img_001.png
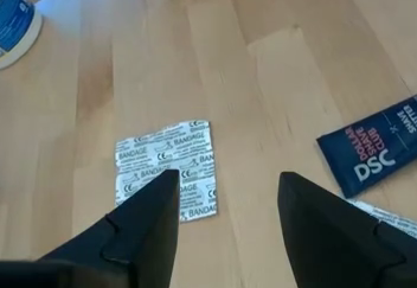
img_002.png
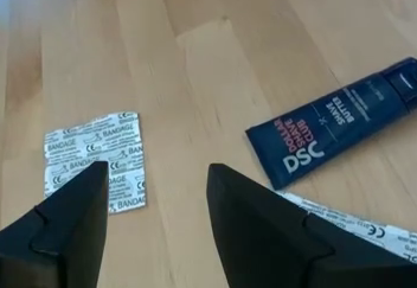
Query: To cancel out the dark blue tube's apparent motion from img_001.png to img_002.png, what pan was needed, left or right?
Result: left
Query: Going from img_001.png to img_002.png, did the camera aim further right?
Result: yes
